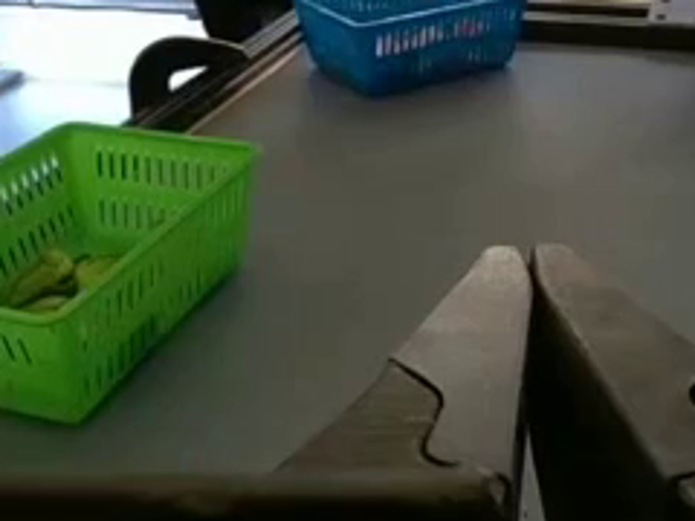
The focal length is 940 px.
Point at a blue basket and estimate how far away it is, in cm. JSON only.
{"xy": [418, 27], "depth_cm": 65.3}
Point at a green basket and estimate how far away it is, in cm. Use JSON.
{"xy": [102, 189], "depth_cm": 47.1}
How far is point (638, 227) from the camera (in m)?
0.478
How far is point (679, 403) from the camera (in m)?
0.068
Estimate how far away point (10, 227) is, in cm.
43.3
